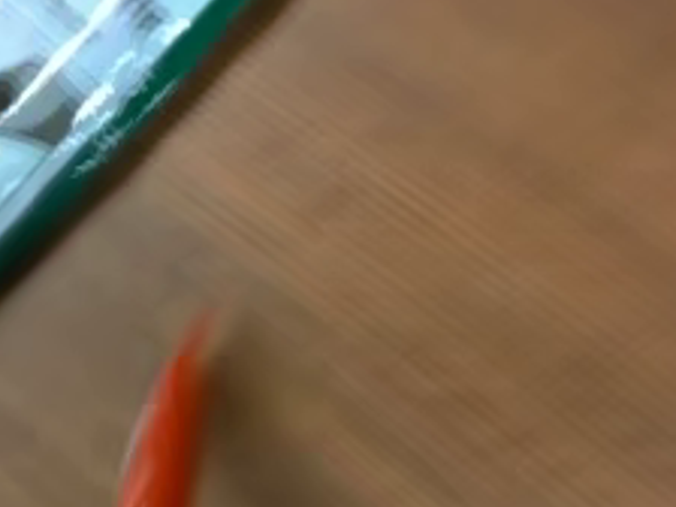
The z-distance from the camera to the surface at (104, 318) is 24 cm.
The z-distance from the camera to the surface at (511, 417) is 23 cm.
The z-distance from the camera to the surface at (580, 110) is 24 cm.
The z-distance from the camera to the surface at (469, 375) is 24 cm.
The z-distance from the camera to the surface at (523, 212) is 24 cm.
The z-distance from the camera to the surface at (16, 393) is 24 cm.
Taking depth into account, the surface at (580, 110) and the surface at (469, 375) are 6 cm apart.
